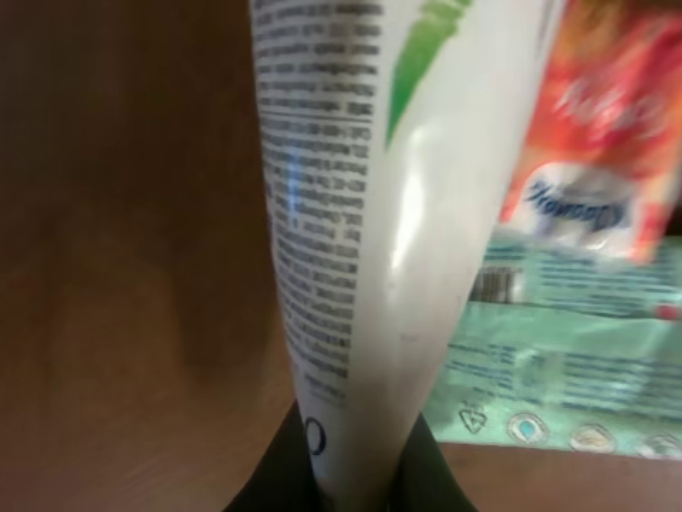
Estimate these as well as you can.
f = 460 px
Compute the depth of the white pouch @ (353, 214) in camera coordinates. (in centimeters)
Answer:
5
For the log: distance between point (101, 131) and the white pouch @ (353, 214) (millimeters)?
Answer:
186
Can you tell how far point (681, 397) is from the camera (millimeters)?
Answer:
129
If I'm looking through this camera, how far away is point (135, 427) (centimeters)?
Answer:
23
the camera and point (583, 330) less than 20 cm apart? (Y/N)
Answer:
Y
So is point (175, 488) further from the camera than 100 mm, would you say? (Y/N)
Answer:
Y
